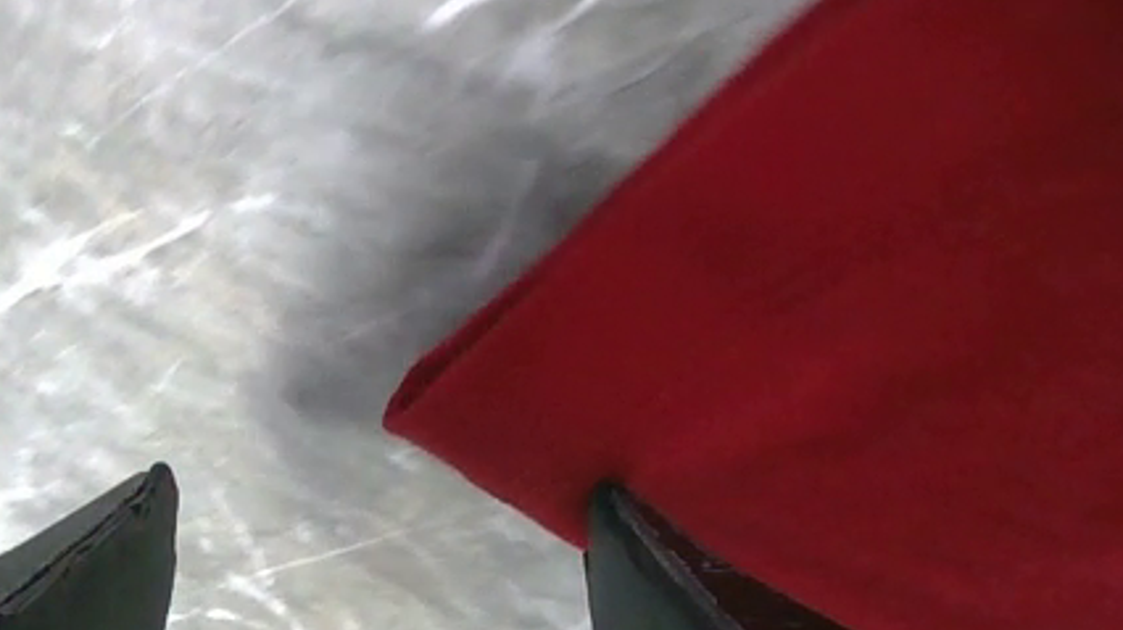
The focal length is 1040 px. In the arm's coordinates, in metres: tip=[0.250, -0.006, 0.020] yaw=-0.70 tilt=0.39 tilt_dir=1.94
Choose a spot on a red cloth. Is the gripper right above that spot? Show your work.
Red cloth: pixel (913, 330)
Where the gripper would land: (409, 446)
Offset right in the picture ≈ 0.061 m
Offset up in the picture ≈ 0.041 m
Picture right, in the arm's axes = (cos(yaw), sin(yaw)) = (cos(-0.70), sin(-0.70)) = (0.765, -0.644)
Picture up, in the arm's axes = (-sin(yaw), cos(yaw)) = (0.644, 0.765)
Move = offset right * picture right + offset up * picture up = 0.061 * (0.765, -0.644) + 0.041 * (0.644, 0.765) = (0.073, -0.008) m
Target = tip + move = (0.250, -0.006) + (0.073, -0.008) = (0.323, -0.014) m
Distance to move = sqrt(0.073^2 + (-0.008)^2) = 0.073 m
Lined up (within 0.02 m)? 0.073 >= 0.02, so no
